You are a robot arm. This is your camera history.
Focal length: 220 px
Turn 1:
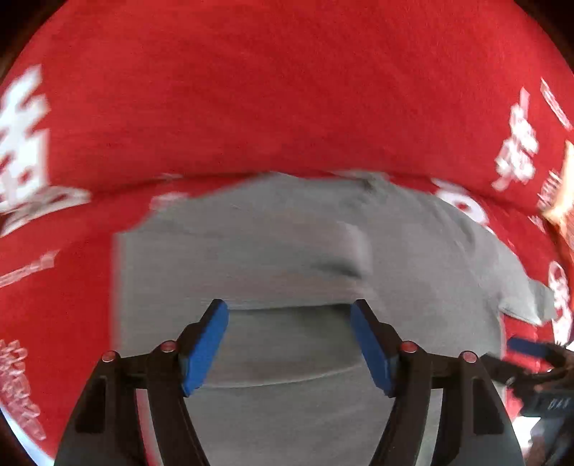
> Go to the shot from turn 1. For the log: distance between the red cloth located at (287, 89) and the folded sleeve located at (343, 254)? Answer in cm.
16.9 centimetres
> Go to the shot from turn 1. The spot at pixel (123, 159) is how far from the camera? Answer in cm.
20.3 centimetres
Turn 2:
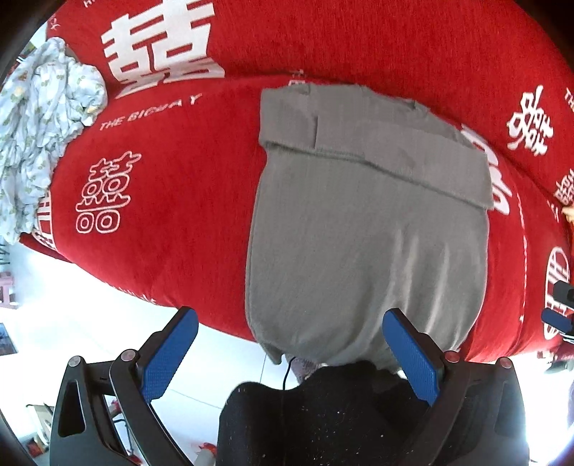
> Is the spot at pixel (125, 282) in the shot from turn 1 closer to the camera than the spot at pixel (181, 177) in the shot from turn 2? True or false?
True
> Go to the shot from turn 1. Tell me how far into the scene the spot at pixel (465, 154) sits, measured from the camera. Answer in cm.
24.1 centimetres
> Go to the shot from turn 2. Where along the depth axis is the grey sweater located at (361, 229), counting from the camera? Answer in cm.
29.0 centimetres
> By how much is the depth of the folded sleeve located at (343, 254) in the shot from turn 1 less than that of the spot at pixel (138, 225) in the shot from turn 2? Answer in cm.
11.9 centimetres
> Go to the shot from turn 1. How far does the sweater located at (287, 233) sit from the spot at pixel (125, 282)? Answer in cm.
17.2 centimetres
